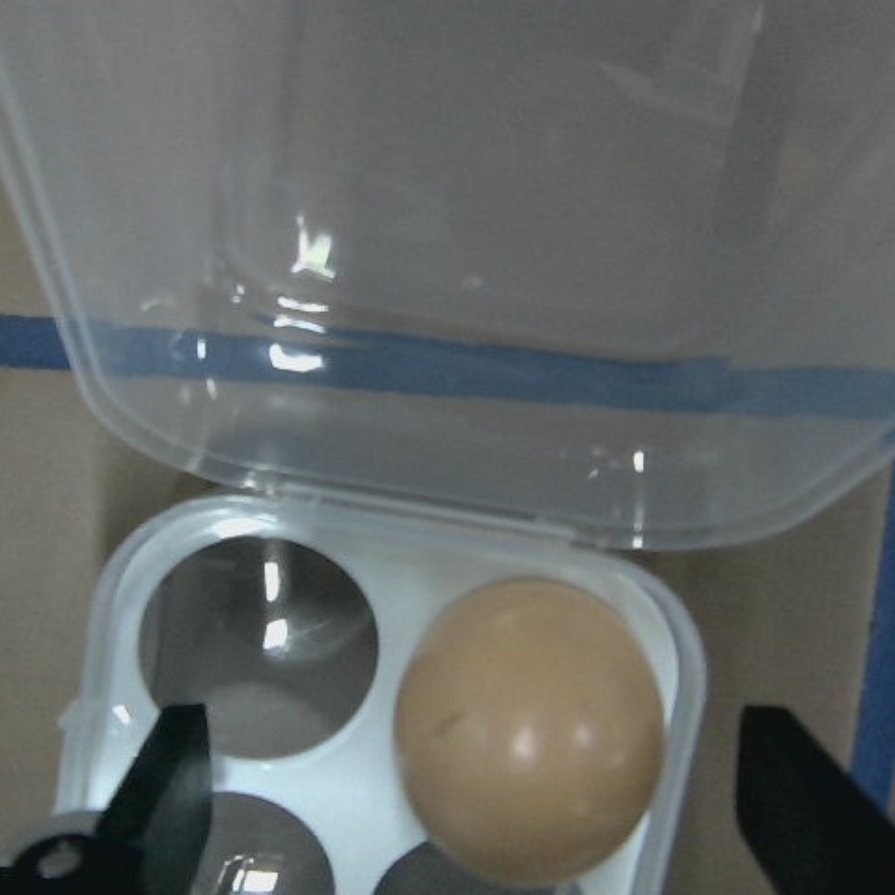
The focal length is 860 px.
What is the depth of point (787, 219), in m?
0.171
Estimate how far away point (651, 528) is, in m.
0.178
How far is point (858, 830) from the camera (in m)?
0.105
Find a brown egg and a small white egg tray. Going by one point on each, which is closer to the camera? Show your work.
Brown egg: pixel (530, 718), depth ≈ 12.2 cm
Small white egg tray: pixel (413, 560), depth ≈ 14.8 cm
Comparison: 12.2 < 14.8
Closer: brown egg
